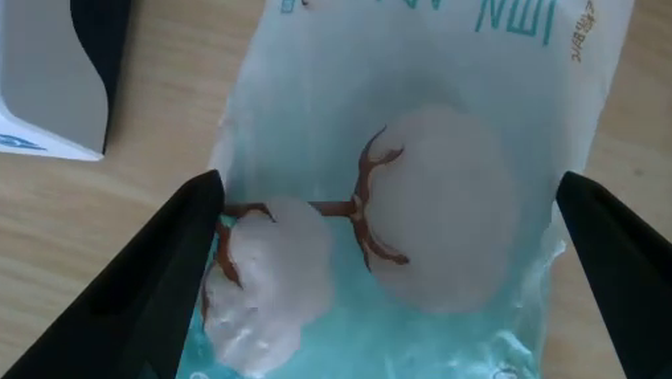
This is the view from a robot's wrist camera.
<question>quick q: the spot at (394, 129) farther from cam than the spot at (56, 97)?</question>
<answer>No</answer>
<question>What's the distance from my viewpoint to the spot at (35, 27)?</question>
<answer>14 cm</answer>
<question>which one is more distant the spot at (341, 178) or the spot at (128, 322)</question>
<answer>The spot at (341, 178)</answer>
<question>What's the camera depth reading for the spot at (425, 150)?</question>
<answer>11 cm</answer>
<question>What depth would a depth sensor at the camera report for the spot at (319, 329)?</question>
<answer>11 cm</answer>
